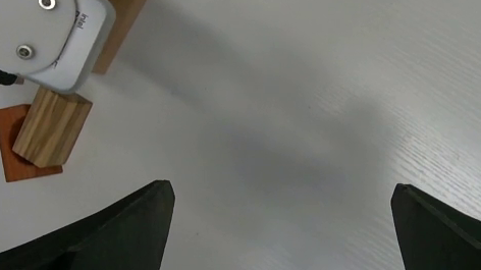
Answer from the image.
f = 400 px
At what distance from the camera does the plain tan cube at [53, 122] appear?
It's roughly 30.9 centimeters from the lens.
What's the left-right separation from the fingertips to the plain tan cube at [53, 122]?
About 17.7 centimeters left.
